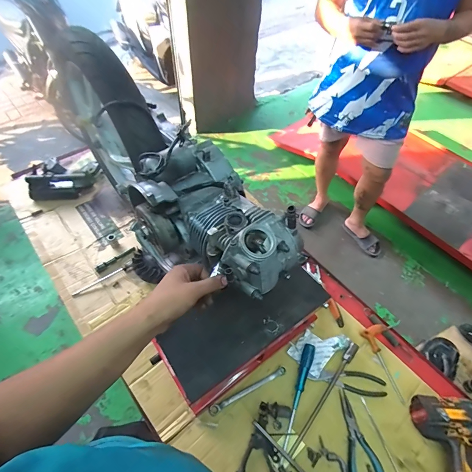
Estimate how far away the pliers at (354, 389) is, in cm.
70.5
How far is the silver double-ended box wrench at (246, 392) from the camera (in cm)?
68.9
